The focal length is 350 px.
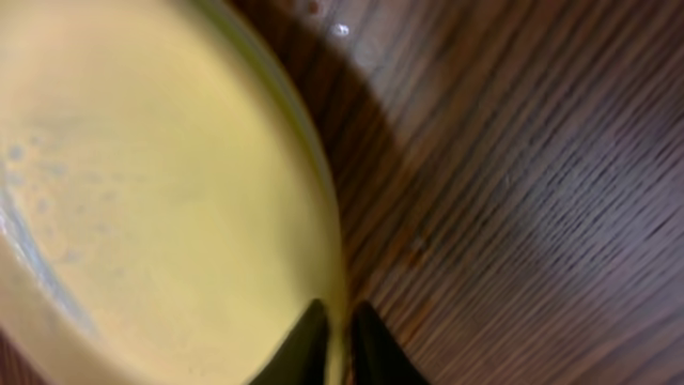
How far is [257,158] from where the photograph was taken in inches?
4.96

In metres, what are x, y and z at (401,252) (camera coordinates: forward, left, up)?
(0.134, -0.024, -0.024)

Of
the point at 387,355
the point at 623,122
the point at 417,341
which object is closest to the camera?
the point at 387,355

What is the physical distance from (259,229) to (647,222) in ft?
0.437

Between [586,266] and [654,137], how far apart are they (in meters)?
0.047

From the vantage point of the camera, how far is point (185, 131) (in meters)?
0.128

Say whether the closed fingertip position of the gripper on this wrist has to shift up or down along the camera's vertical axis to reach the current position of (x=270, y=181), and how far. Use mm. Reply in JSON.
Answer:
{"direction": "up", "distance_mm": 39}

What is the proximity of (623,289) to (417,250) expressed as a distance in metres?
0.071

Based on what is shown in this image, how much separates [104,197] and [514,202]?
0.162 m

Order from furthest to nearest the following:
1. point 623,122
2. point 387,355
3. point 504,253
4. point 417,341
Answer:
point 417,341 > point 504,253 > point 623,122 > point 387,355

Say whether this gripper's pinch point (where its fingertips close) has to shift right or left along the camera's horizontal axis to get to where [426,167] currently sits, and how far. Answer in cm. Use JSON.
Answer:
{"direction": "right", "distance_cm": 3.0}

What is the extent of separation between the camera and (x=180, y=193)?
0.455 ft

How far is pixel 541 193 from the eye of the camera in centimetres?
11.4

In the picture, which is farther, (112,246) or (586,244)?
(112,246)

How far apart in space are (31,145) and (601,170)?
0.213m

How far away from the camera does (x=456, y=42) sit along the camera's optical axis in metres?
0.103

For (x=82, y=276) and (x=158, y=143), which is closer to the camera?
(x=158, y=143)

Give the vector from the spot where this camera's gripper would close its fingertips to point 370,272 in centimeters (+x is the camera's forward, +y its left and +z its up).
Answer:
(4.6, -1.3, 0.2)

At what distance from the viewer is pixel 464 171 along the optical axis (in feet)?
0.383

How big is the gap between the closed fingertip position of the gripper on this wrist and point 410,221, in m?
0.049

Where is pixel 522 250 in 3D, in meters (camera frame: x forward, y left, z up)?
(0.123, -0.065, -0.021)

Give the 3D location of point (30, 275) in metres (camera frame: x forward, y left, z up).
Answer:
(0.169, 0.152, -0.041)

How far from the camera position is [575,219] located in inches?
4.50

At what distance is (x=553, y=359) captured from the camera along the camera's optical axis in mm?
137

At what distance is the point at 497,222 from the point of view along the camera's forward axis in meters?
0.121

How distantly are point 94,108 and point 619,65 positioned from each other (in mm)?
176

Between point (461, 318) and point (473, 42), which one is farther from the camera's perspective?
point (461, 318)
